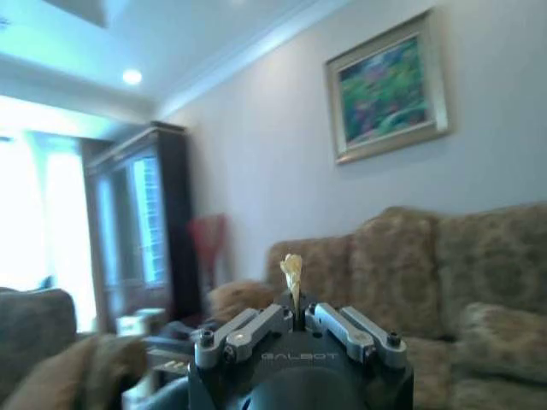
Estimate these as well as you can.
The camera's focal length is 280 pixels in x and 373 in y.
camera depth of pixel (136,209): 3.26m
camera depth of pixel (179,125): 3.40m
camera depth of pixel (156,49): 2.78m
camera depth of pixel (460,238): 1.58m
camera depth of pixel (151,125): 2.94m
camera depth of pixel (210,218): 3.00m
